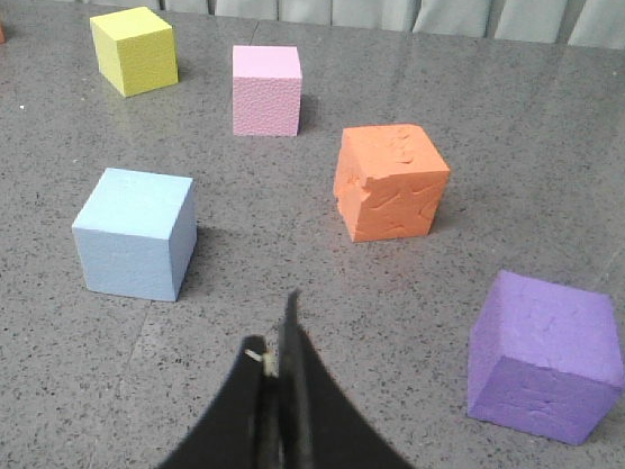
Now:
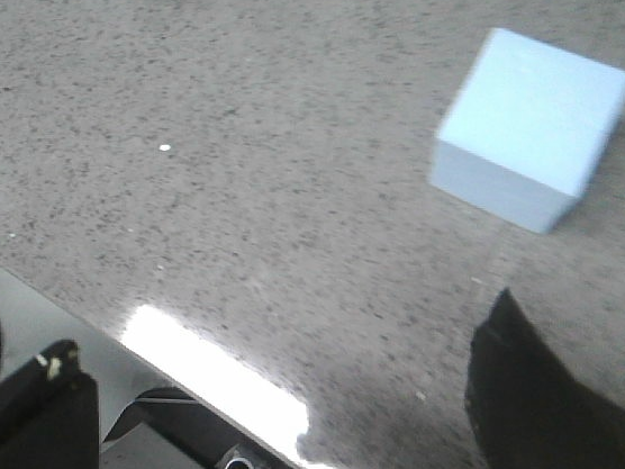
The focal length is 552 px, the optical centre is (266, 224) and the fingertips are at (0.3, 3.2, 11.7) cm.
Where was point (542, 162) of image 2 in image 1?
[145, 227]
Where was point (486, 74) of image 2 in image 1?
[103, 191]
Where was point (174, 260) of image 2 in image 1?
out of view
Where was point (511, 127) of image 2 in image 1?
[122, 213]
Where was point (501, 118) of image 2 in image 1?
[115, 209]
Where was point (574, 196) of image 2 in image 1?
[170, 242]
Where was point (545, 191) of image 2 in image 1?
[154, 246]
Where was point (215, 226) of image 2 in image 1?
out of view
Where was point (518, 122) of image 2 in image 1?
[127, 209]
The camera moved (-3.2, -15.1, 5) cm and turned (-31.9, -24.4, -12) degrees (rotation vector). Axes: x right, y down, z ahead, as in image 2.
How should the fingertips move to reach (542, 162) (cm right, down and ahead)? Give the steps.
Same point in image 1: (145, 227)
Lens distortion: small
Without the rotation = (145, 227) rotated by (31.9, 24.4, 12) degrees = (429, -123)
Shift in y = -123 - 162 = -285 px
Pixels from centre = -123 - 224 = -347 px
Depth = (focal length * move down - pixels from centre * move ahead) / shift = (552 * (-15.1) - (-347) * 5) / (-285) = (-8335.2 - (-1735)) / (-285) = -6600.2 / (-285) = 23.2 cm
Right of the camera = (x - centre x) * depth / focal length = (542 - 266) * 23.2 / 552 = 11.6 cm
Down from the camera = (y - centre y) * depth / focal length = (162 - 224) * 23.2 / 552 = -2.6 cm
From the fingertips = (right, down, depth) - fingertips = (11.6, -2.6, 23.2) - (0.3, 3.2, 11.7) = (11.3, -5.8, 11.5) cm
Would the fingertips close on that exact spot? no
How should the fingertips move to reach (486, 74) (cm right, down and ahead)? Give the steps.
Same point in image 1: (103, 191)
Lens distortion: small
Without the rotation = (103, 191) rotated by (31.9, 24.4, 12) degrees = (389, -178)
Shift in y = -178 - 74 = -252 px
Pixels from centre = -178 - 224 = -402 px
Depth = (focal length * move down - pixels from centre * move ahead) / shift = (552 * (-15.1) - (-402) * 5) / (-252) = (-8335.2 - (-2010)) / (-252) = -6325.2 / (-252) = 25.1 cm
Right of the camera: about 9.9 cm
Down from the camera: about -6.7 cm
From the fingertips = (right, down, depth) - fingertips = (9.9, -6.7, 25.1) - (0.3, 3.2, 11.7) = (9.6, -9.9, 13.4) cm
Would the fingertips close on that exact spot? no
